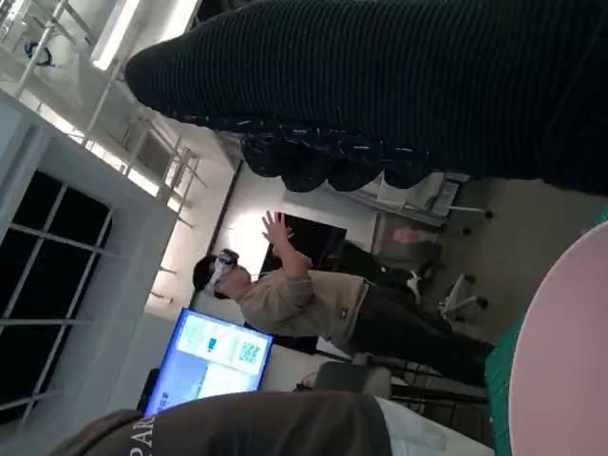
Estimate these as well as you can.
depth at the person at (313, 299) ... 169 cm
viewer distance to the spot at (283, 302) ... 167 cm
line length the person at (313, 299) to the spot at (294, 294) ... 11 cm
